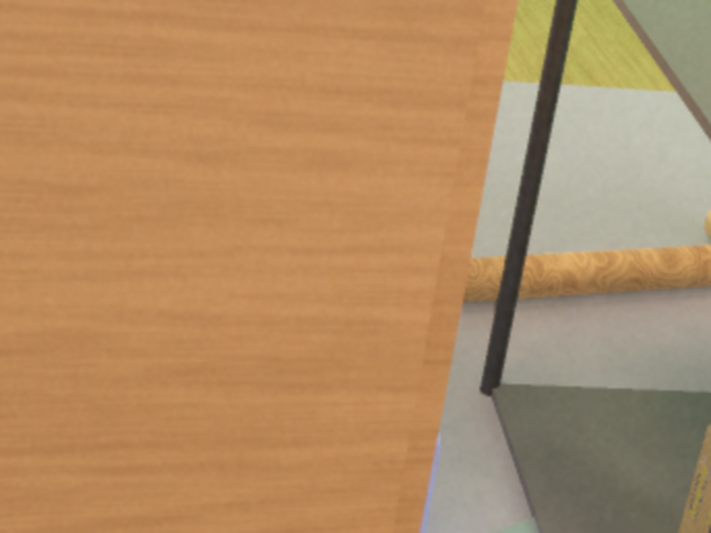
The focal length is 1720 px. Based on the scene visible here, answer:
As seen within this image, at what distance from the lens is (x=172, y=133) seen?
357 mm

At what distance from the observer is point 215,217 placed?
0.37 meters

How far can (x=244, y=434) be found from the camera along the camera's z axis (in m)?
0.40

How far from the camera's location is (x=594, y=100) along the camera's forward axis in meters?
1.27
